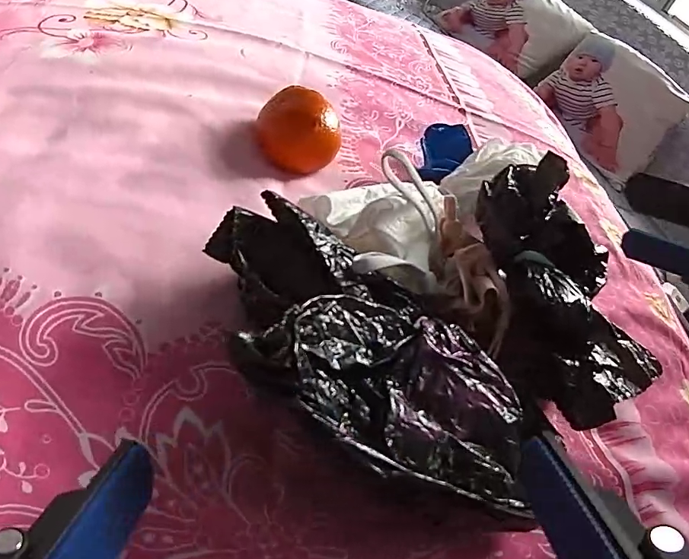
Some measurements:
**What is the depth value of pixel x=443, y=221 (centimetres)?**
19.8 cm.

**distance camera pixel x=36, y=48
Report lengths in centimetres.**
24.7 cm.

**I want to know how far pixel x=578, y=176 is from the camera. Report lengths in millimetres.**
424 mm.

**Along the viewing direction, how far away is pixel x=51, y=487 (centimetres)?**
10.9 cm.

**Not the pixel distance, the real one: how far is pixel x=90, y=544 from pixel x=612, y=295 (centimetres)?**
34.9 cm.

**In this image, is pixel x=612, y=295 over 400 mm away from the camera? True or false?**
False.

